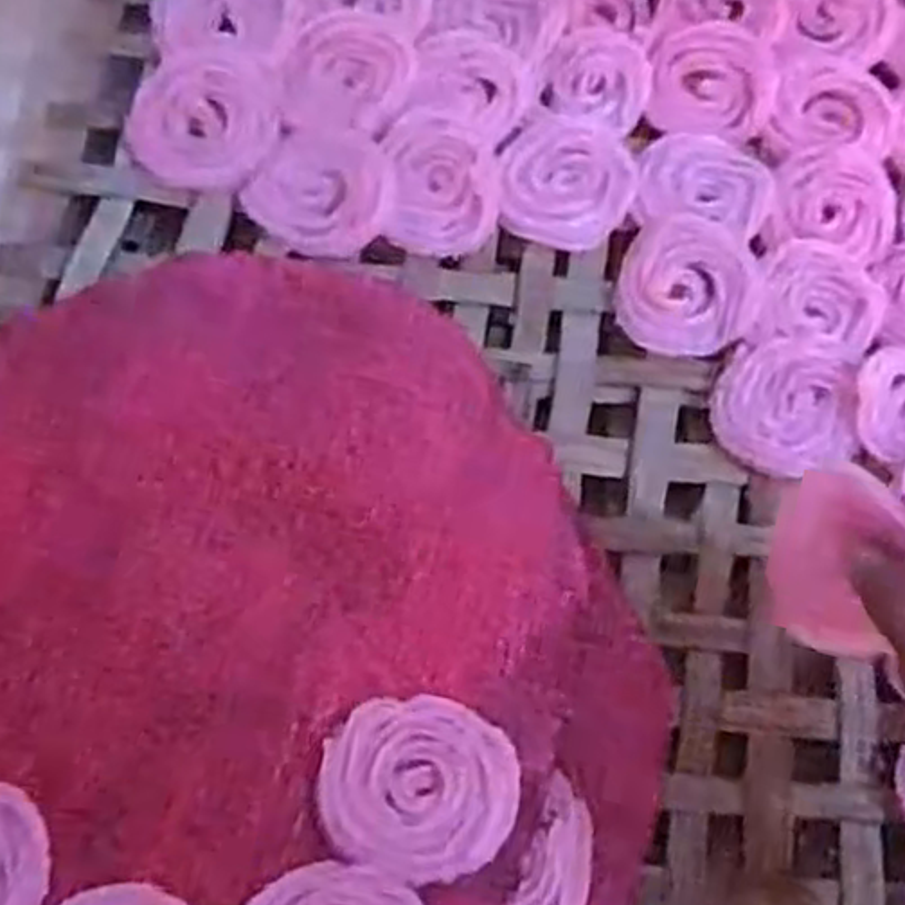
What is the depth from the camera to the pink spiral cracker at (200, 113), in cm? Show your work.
Edge pixels: (123, 128), (277, 128)
Actual span across the line of sight ≈ 7.8 cm
Apparent span = 277 - 123 = 154 px
Focal length ≈ 1190 px
Distance = focal length * actual span / apparent span = 1190 * 7.8 / 154 = 60.3 cm
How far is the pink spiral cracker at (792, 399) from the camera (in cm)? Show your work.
Edge pixels: (709, 408), (854, 408)
Actual span across the line of sight ≈ 6.9 cm
Apparent span = 854 - 709 = 145 px
Distance = focal length * actual span / apparent span = 1190 * 6.9 / 145 = 56.6 cm
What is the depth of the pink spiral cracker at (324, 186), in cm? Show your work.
Edge pixels: (239, 193), (388, 193)
Actual span across the line of sight ≈ 7.3 cm
Apparent span = 388 - 239 = 149 px
Distance = focal length * actual span / apparent span = 1190 * 7.3 / 149 = 58.3 cm
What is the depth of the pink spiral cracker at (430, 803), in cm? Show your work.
Edge pixels: (315, 790), (521, 790)
Actual span across the line of sight ≈ 8.1 cm
Apparent span = 521 - 315 = 206 px
Distance = focal length * actual span / apparent span = 1190 * 8.1 / 206 = 46.8 cm
